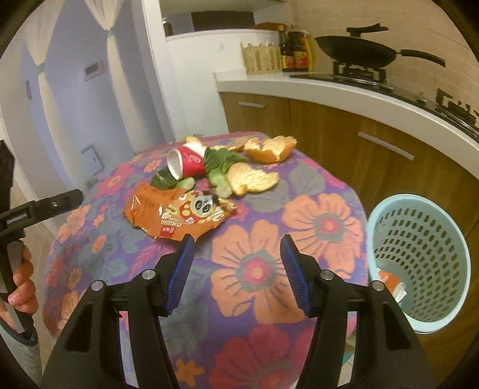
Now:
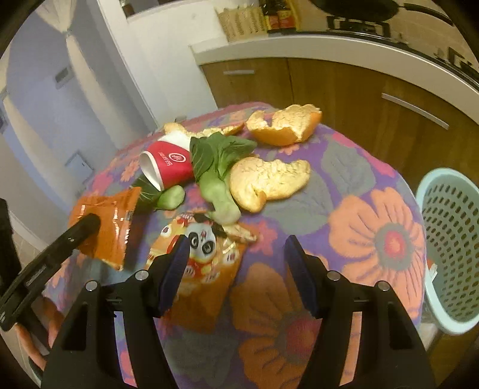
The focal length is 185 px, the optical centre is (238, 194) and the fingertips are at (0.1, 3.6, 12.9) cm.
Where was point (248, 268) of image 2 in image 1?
[227, 226]
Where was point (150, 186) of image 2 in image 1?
[170, 176]
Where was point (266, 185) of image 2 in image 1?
[249, 183]
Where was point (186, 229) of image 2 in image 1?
[195, 198]
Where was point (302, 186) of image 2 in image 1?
[272, 187]
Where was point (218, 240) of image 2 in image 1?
[214, 206]
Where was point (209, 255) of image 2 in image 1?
[205, 213]
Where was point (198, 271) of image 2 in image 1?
[196, 221]
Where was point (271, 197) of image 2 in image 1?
[250, 190]
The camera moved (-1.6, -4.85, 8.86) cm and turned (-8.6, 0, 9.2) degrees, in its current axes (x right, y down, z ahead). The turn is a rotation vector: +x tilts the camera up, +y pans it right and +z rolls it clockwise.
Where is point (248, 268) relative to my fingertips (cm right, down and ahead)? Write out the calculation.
Same point in image 1: (227, 226)
Lens distortion: small
With the camera's turn undone = (227, 226) rotated by (8.6, 0, -9.2) degrees = (230, 199)
Disparity in y = 199 − 268 = -69 px
Pixels from centre = 199 − 194 = 5 px
Depth = (focal length × move down − pixels from centre × move ahead) ÷ disparity = (185 × (-4.85) − 5 × 8.86) ÷ (-69) = (-897.25 − 44.3) ÷ (-69) = -941.55 ÷ (-69) = 13.6 cm
Right of the camera ≈ 0.8 cm
Down from the camera ≈ 5.7 cm
Offset = (right, down, depth) − fingertips = (0.8, 5.7, 13.6) − (0.1, 3.6, 12.9) = (0.7, 2.1, 0.7) cm
Between the fingers? no
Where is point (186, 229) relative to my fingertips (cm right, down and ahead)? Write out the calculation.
Same point in image 1: (195, 198)
Lens distortion: small
With the camera's turn undone = (195, 198) rotated by (8.6, 0, -9.2) degrees = (194, 177)
Disparity in y = 177 − 229 = -52 px
Pixels from centre = 177 − 194 = -17 px
Depth = (focal length × move down − pixels from centre × move ahead) ÷ disparity = (185 × (-4.85) − (-17) × 8.86) ÷ (-52) = (-897.25 − (-150.62)) ÷ (-52) = -746.63 ÷ (-52) = 14.4 cm
Right of the camera ≈ -4.2 cm
Down from the camera ≈ 2.8 cm
Offset = (right, down, depth) − fingertips = (-4.2, 2.8, 14.4) − (0.1, 3.6, 12.9) = (-4.3, -0.8, 1.5) cm
Between the fingers? no
